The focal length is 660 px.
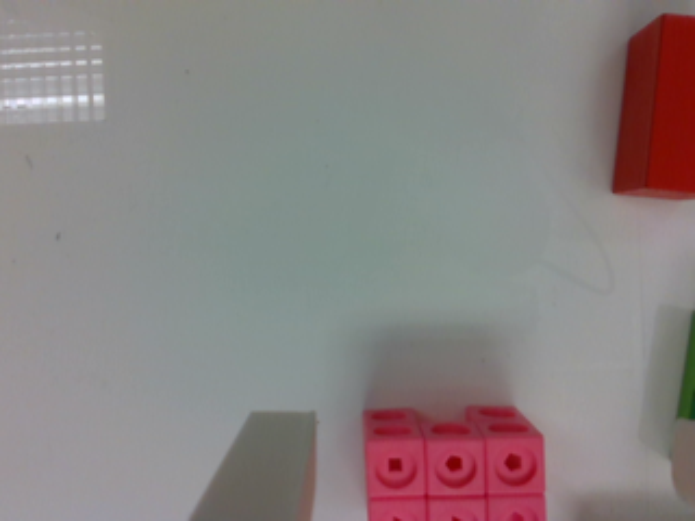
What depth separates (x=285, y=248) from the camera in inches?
9.71

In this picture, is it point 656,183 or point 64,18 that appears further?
point 64,18

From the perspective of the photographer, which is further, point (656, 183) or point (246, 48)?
point (246, 48)

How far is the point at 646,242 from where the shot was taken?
0.247 m

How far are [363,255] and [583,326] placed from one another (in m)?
0.085

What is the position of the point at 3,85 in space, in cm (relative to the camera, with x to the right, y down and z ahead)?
(-12.5, -6.3, 24.4)

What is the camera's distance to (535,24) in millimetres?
245

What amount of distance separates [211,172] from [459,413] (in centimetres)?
12.8

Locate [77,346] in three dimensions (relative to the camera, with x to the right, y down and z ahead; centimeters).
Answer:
(-10.0, 3.2, 24.7)

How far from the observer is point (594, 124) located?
0.805 ft

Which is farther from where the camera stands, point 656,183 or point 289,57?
point 289,57

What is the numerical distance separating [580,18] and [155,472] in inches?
9.00

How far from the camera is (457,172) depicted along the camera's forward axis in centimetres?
24.6

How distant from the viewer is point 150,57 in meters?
0.244

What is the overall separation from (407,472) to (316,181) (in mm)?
107

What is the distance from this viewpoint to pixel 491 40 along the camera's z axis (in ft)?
0.802

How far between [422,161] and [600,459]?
0.422ft

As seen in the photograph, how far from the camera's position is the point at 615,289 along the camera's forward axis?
24.7 centimetres

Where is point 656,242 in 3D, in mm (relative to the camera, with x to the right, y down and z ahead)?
(113, -6, 247)

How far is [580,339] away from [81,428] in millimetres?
188

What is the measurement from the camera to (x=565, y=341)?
0.813 feet
